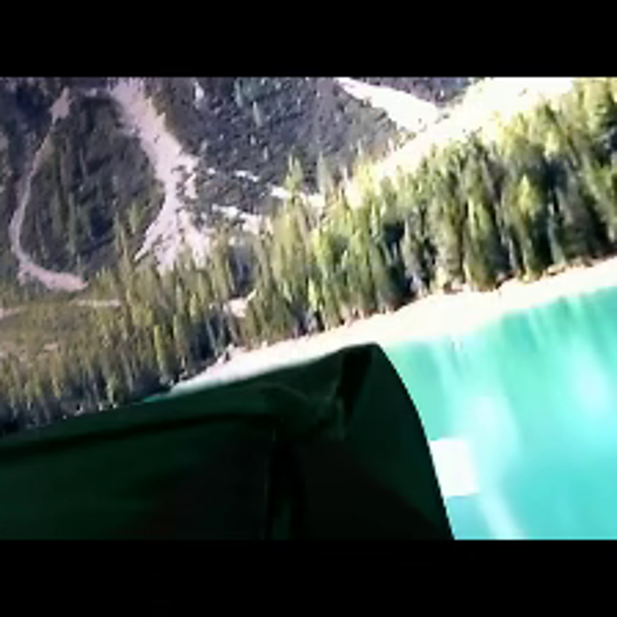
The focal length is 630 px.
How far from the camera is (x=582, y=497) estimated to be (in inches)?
12.47

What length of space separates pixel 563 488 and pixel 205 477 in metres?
0.26

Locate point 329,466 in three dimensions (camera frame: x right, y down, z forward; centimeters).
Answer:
(1.2, 2.5, 12.7)

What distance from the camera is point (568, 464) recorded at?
316 mm

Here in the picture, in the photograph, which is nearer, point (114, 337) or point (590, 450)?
point (590, 450)

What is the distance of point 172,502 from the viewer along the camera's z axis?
0.11m

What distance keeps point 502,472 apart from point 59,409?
31.6 centimetres

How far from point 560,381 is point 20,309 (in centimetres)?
37.8

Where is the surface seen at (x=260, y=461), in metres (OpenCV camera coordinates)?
(-0.002, 0.024, 0.130)

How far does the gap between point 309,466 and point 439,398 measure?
0.24 metres

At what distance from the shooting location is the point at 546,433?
320mm

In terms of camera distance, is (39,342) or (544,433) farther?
(39,342)

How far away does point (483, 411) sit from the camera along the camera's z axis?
1.109 feet

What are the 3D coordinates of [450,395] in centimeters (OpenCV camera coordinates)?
(10.0, 2.9, 34.6)

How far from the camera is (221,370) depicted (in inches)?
16.21

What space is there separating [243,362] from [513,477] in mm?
172

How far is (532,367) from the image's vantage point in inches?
12.84

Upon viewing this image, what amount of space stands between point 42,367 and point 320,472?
398 mm

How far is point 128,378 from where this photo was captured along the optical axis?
0.45 metres

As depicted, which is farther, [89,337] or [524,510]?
[89,337]

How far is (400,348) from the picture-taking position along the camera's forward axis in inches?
14.05
